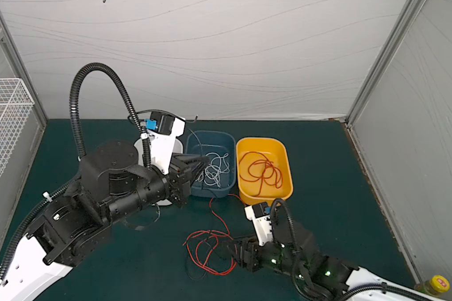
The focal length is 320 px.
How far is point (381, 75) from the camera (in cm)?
108.8
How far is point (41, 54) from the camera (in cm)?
104.5
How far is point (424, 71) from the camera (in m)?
0.910
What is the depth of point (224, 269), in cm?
85.6
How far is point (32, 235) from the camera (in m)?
0.417
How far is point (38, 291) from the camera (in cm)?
40.1
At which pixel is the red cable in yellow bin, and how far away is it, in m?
(254, 165), 1.098 m
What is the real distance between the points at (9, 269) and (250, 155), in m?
0.856
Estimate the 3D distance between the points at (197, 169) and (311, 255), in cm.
27.9
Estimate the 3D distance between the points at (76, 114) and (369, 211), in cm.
95.9
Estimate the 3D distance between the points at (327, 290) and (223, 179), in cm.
51.4
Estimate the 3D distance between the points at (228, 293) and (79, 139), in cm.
64.1
